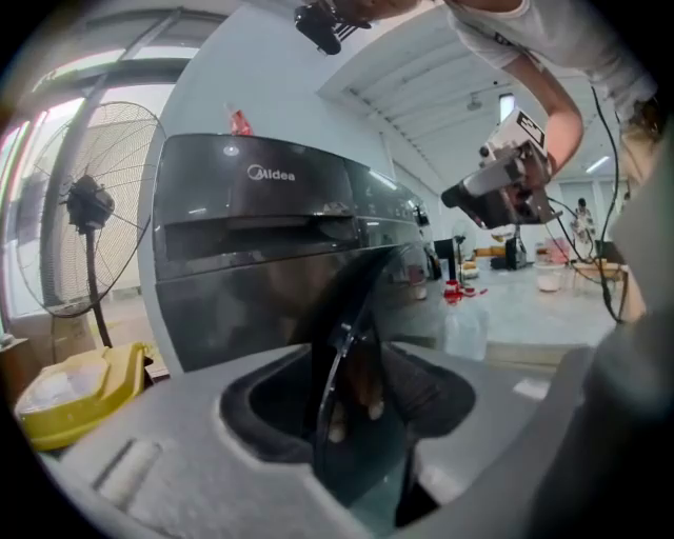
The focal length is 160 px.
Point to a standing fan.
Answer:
(91,210)

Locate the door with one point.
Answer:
(353, 315)

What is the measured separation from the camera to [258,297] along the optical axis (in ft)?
0.37

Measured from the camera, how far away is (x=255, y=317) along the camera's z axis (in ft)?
0.36

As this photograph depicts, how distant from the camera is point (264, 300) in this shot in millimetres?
115

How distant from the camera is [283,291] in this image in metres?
0.12

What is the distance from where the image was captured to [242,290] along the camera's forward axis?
108mm
